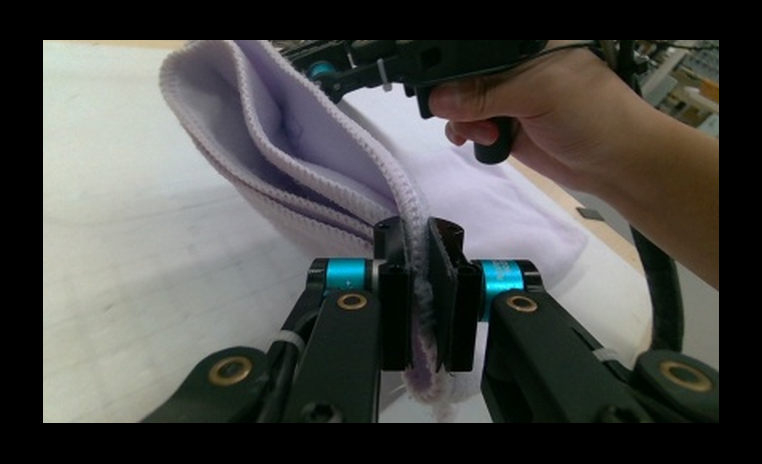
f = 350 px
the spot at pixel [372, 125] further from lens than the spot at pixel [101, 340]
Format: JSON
{"answer": true}
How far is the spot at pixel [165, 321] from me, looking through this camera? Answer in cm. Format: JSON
{"answer_cm": 17.9}
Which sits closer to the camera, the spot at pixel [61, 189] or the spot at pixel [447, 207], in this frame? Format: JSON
{"answer": "spot at pixel [61, 189]"}
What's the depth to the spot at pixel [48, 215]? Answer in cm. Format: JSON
{"answer_cm": 19.5}
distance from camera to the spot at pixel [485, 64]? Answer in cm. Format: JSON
{"answer_cm": 14.4}
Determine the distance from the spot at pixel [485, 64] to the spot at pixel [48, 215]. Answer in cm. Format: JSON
{"answer_cm": 24.5}
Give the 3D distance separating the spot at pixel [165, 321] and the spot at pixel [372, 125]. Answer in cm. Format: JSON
{"answer_cm": 30.6}
